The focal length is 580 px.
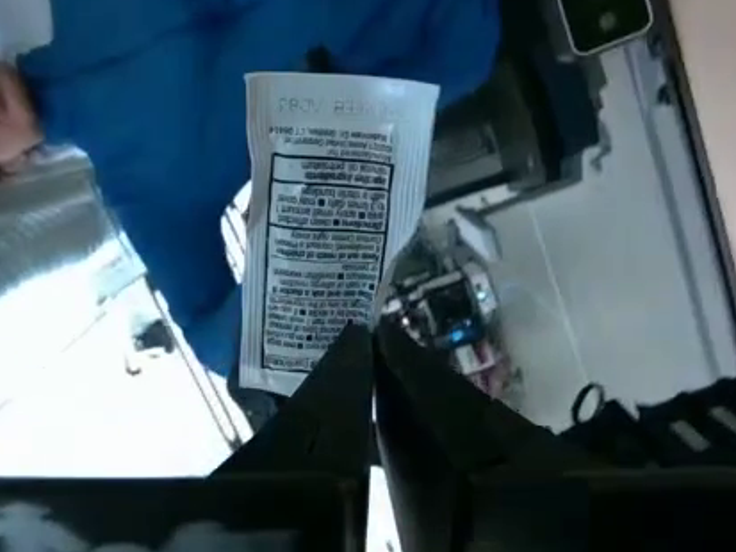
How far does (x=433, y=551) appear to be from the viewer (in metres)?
0.073

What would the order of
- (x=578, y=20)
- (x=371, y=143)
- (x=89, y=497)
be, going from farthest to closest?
(x=578, y=20), (x=371, y=143), (x=89, y=497)

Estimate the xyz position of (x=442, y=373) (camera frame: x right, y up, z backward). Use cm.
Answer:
(1.1, -1.4, -8.5)

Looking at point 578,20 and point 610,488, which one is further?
point 578,20

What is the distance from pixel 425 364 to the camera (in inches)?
3.45

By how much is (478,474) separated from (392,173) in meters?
0.071

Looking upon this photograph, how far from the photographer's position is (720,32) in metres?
0.299

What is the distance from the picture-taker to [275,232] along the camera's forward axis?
120 mm

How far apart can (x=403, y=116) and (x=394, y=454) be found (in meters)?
0.065

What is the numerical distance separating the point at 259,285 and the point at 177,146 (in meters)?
0.567

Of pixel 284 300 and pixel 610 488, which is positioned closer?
pixel 610 488

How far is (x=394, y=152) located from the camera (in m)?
0.117

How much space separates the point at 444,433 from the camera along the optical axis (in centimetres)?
6.8

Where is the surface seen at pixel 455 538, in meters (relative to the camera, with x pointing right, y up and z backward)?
(0.009, -0.028, -0.064)

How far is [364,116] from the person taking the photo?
0.115 m

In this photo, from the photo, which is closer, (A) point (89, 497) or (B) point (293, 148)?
(A) point (89, 497)

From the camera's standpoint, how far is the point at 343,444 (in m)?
0.064

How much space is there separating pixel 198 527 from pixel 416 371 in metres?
0.055

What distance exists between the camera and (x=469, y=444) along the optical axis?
0.214ft

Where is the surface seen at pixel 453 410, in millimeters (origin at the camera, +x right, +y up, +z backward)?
(10, -17, -73)

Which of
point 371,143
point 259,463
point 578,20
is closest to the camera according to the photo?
point 259,463

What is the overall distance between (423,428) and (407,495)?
1.6cm
